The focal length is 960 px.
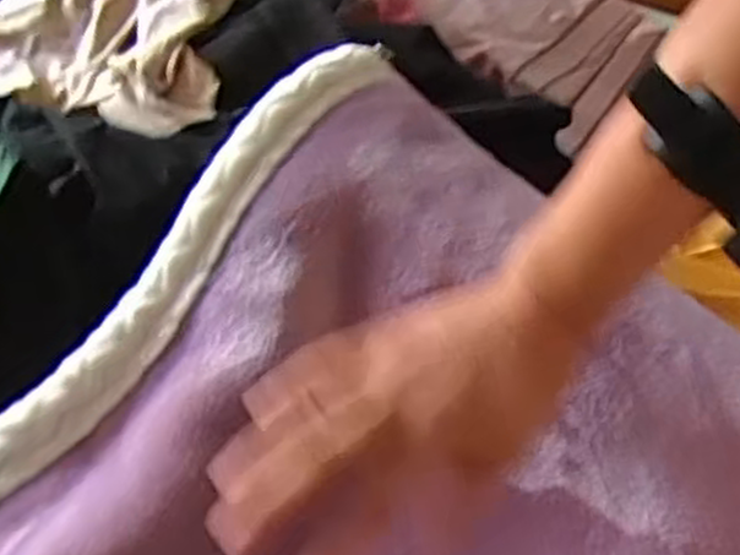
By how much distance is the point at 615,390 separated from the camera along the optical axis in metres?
0.475

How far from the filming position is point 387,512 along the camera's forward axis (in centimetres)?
42.0

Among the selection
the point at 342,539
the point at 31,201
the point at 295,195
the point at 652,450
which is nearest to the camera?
the point at 342,539

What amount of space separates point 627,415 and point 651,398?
14 millimetres

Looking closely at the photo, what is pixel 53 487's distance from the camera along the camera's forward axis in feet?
1.747

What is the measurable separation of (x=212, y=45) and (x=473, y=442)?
401mm

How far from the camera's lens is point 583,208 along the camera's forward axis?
0.416 meters

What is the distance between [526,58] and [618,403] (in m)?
0.421

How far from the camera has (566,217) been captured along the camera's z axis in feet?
1.380

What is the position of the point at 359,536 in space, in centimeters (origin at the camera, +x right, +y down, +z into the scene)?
(-0.2, 10.6, 41.9)

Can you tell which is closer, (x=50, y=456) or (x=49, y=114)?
(x=50, y=456)

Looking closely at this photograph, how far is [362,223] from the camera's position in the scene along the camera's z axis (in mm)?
528

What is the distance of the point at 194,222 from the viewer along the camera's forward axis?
55.9 centimetres

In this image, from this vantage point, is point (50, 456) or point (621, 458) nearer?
point (621, 458)

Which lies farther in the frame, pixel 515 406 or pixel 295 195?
pixel 295 195

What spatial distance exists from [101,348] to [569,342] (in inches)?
10.46

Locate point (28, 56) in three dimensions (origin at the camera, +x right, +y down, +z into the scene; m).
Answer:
(-0.257, -0.171, 0.773)

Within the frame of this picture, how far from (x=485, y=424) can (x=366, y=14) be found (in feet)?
1.546

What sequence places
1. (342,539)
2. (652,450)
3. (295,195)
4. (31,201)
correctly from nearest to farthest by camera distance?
(342,539) < (652,450) < (295,195) < (31,201)

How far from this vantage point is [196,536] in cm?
49.4

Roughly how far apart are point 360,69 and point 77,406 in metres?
0.244

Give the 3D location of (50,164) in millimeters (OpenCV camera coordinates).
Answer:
(-208, -77, 676)

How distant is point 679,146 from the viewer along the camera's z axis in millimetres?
397
